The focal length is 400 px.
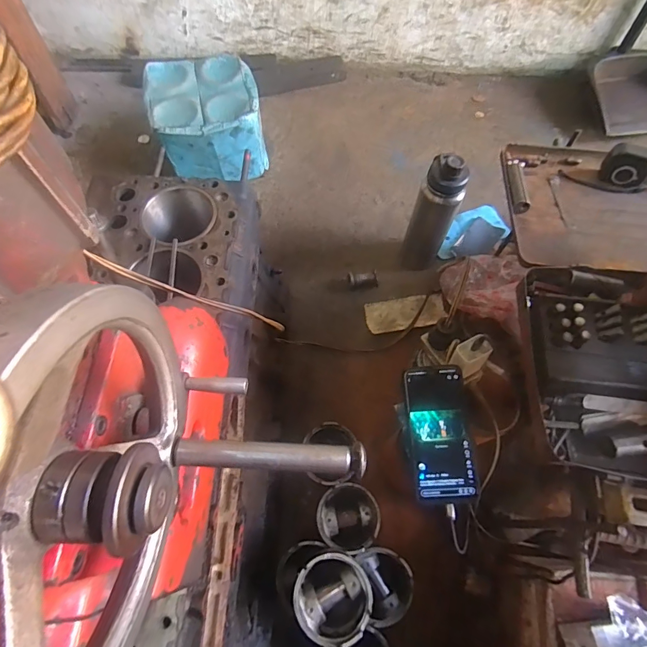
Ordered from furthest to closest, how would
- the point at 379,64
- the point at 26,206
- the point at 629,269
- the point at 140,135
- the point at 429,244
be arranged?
1. the point at 379,64
2. the point at 140,135
3. the point at 429,244
4. the point at 629,269
5. the point at 26,206

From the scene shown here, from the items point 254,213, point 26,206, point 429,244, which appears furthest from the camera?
point 429,244

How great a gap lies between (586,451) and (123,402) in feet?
1.289

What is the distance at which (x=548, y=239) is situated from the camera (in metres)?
0.472

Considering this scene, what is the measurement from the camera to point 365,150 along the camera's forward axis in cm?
103.3

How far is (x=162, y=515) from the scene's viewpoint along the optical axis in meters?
0.152

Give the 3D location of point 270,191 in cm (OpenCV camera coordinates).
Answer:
(-12.7, -31.7, 96.1)

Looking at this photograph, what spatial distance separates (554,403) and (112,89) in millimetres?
1297

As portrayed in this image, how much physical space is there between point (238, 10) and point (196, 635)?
1.277 m

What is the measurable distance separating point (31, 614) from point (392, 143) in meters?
1.110

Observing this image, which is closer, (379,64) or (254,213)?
(254,213)

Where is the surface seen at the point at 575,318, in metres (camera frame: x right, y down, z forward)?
(0.242, -0.005, 0.385)

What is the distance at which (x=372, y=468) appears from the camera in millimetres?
698

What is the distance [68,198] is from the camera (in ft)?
0.674

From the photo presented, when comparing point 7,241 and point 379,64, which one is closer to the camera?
point 7,241

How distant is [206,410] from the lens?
1.257 ft

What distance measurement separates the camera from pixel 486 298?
712 millimetres

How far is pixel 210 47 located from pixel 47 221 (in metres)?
1.179

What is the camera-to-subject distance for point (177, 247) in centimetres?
51.9

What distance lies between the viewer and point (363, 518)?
1.992ft

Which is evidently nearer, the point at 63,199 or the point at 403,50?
the point at 63,199

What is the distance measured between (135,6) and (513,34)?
0.989 meters

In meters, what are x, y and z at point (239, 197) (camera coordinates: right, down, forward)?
(-0.121, -0.181, 0.573)
